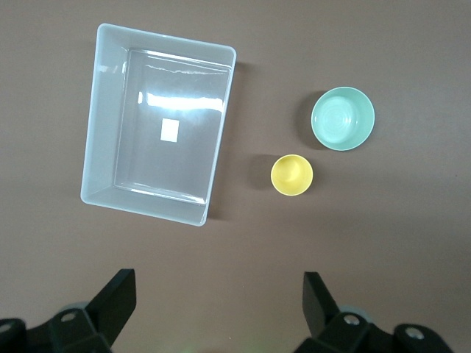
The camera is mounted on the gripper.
### Would a person facing the camera need to reach to their right to get the pale mint-green bowl near (342, 119)?
no

### In a horizontally flipped, selfie-style version of this photo, is the pale mint-green bowl near (342, 119) on the left or right?
left

